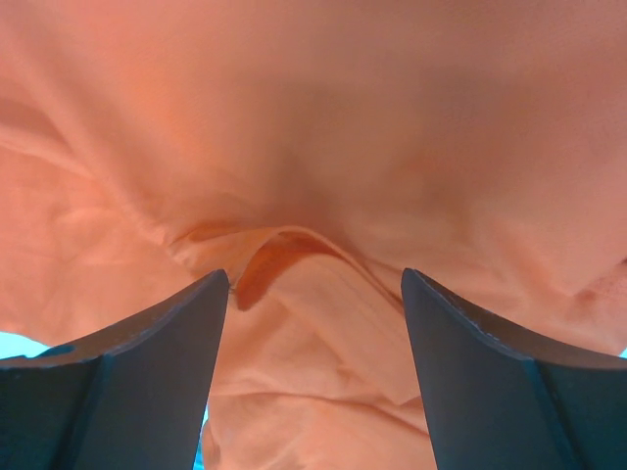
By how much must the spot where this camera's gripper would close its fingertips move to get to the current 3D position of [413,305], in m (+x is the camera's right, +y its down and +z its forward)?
(0.032, 0.012, -0.017)

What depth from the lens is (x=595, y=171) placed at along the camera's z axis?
0.16 metres

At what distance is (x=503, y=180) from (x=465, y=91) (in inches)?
1.64

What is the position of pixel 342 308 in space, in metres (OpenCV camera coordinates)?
(0.008, 0.048, 0.207)

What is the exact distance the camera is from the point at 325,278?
0.662 feet

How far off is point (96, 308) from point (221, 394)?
9.6 centimetres

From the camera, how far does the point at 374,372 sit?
0.705ft

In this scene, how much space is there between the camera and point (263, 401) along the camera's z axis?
0.23 metres

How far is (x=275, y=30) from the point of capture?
158 mm

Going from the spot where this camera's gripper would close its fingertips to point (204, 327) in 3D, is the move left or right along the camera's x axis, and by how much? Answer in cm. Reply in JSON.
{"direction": "left", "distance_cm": 3.8}

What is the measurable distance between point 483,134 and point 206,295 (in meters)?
0.12

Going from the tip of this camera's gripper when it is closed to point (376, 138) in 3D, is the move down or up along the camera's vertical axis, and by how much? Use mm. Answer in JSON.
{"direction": "up", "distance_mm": 55}

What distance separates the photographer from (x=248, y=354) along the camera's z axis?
8.80 inches

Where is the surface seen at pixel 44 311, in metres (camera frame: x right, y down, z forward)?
(-0.195, 0.062, 0.247)

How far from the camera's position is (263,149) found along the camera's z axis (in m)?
0.18

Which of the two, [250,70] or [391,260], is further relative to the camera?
[391,260]

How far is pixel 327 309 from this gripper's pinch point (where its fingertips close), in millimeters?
66

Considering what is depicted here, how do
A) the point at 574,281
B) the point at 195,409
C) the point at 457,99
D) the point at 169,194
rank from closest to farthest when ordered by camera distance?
the point at 195,409
the point at 457,99
the point at 574,281
the point at 169,194

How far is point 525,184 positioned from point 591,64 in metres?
0.05

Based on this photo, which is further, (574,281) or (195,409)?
(574,281)

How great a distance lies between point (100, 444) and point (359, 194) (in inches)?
5.49

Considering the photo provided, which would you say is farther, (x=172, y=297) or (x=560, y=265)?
(x=560, y=265)

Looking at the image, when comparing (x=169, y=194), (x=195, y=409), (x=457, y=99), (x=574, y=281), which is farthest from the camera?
(x=169, y=194)

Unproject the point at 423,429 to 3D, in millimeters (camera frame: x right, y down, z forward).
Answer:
(59, 130, 231)

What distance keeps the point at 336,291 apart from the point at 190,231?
8.5 centimetres

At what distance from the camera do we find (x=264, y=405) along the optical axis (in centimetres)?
23.0

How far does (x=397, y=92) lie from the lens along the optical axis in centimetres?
15.7
